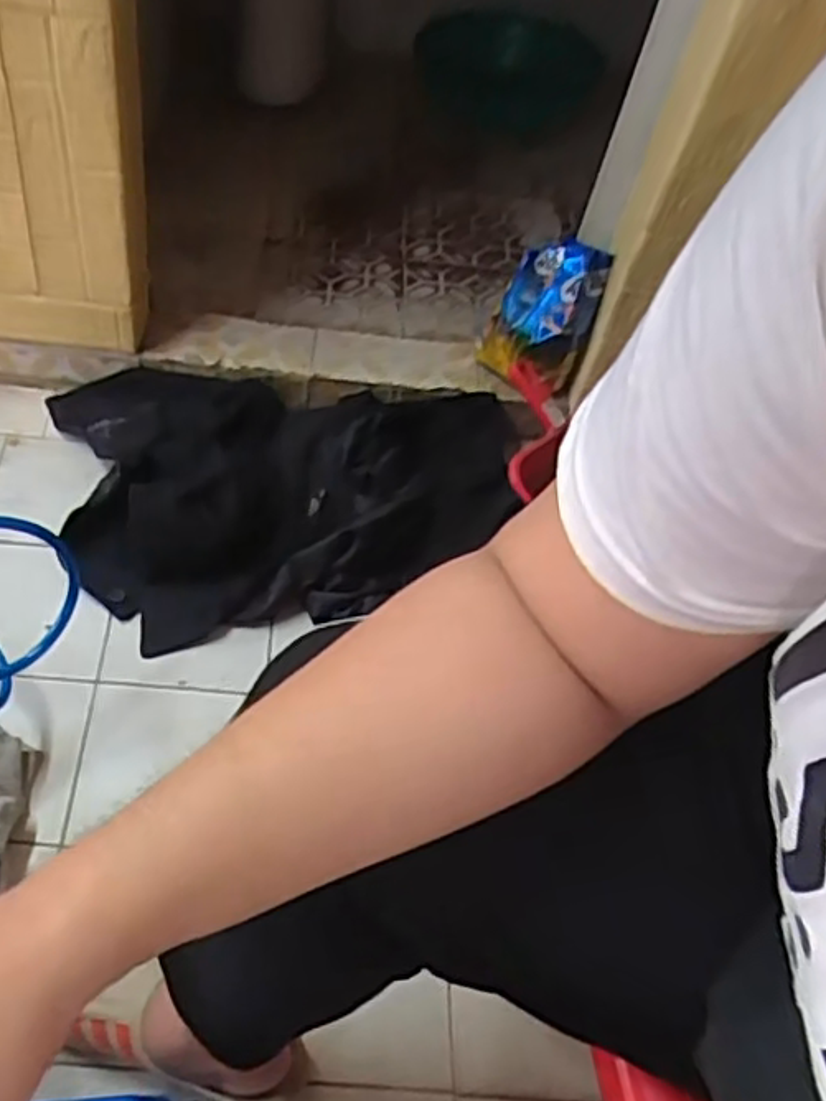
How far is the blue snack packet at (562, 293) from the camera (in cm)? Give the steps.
Edge pixels: (573, 239), (530, 348)
Physical size ~ 16.4 cm
Apparent size = sqrt((573 - 530)**2 + (348 - 239)**2) = 117 px
Focal length ~ 930 px
Distance from the camera = focal length * physical size / apparent size = 930 * 16.4 / 117 = 130.4 cm
